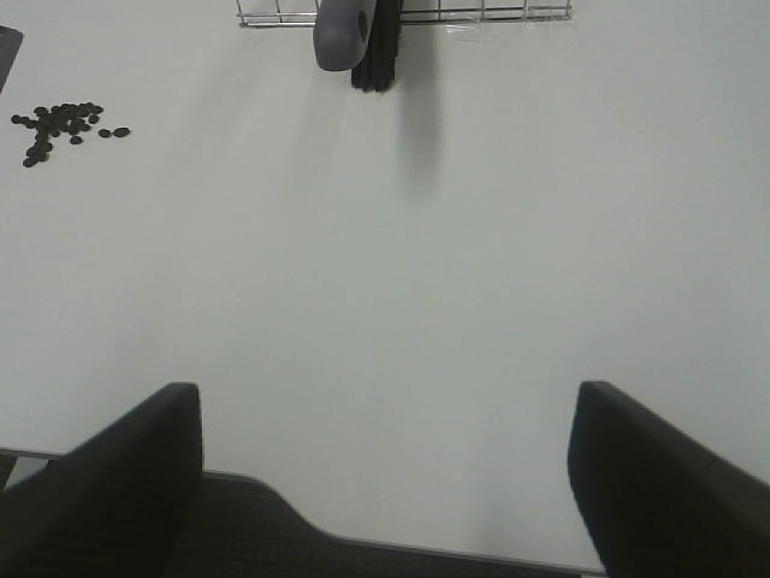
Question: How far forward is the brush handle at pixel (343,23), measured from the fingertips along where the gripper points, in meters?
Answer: 0.261 m

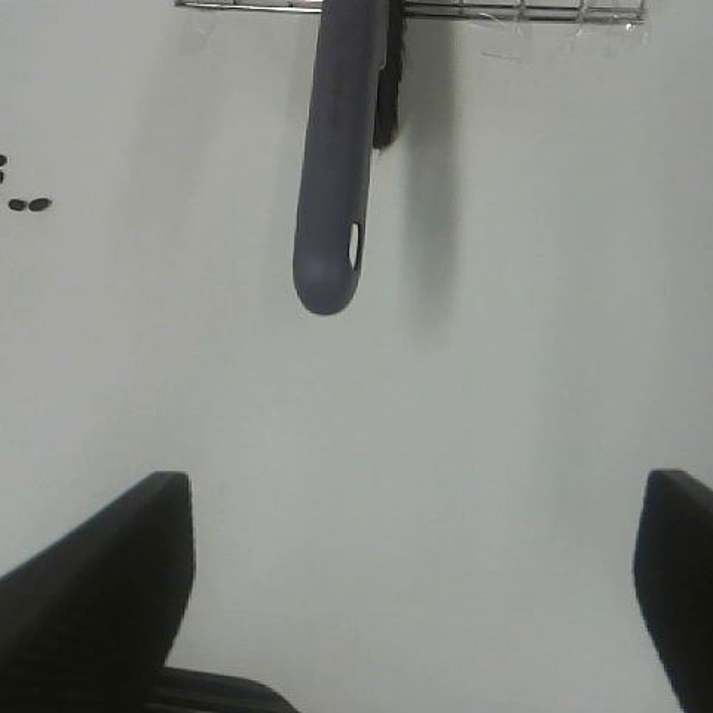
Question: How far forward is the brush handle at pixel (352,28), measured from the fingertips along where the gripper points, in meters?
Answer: 0.265 m

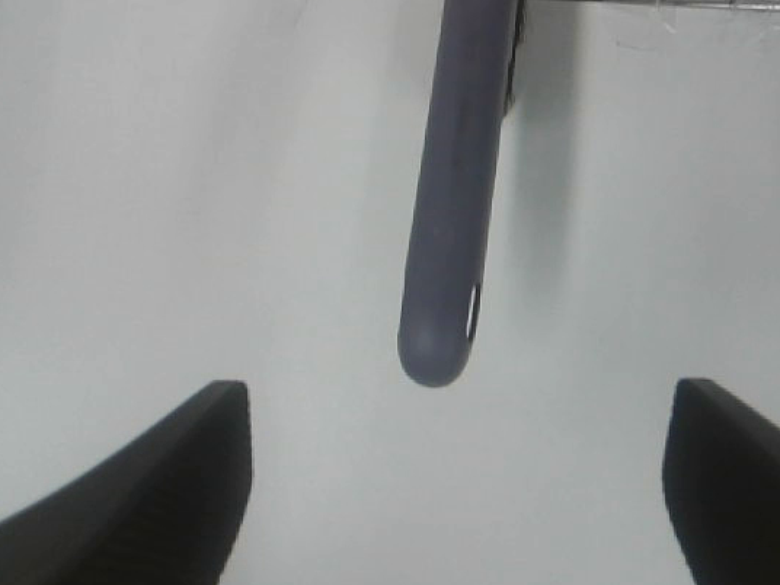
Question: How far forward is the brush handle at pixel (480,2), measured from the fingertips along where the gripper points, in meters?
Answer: 0.192 m

